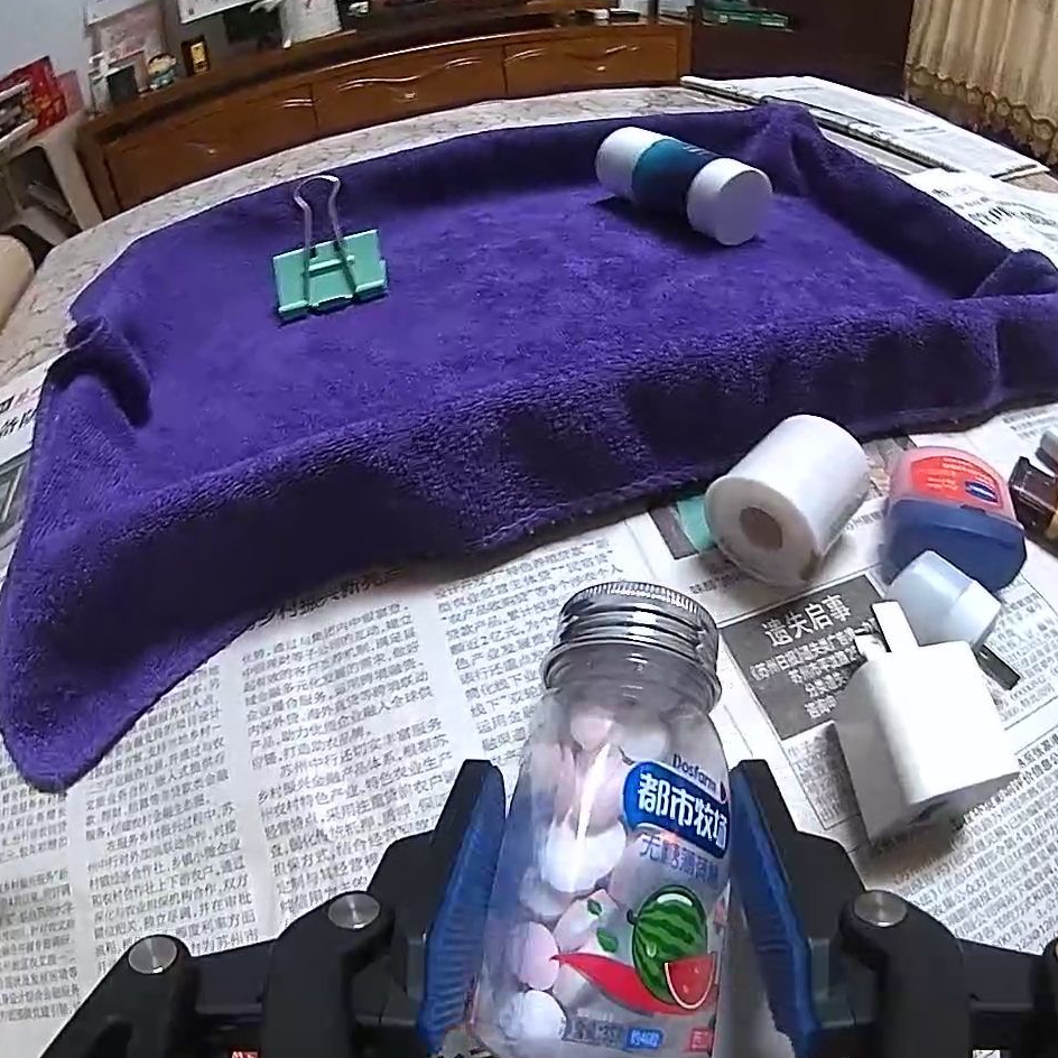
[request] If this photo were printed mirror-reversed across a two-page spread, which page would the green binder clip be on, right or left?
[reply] right
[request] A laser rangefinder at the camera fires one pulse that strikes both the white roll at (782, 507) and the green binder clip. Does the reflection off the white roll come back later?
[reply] no
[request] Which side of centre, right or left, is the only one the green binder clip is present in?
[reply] left
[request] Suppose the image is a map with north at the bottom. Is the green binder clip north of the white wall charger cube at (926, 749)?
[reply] no
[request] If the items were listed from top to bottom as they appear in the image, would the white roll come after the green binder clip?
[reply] yes
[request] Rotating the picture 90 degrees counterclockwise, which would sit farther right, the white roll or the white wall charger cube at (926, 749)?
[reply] the white wall charger cube
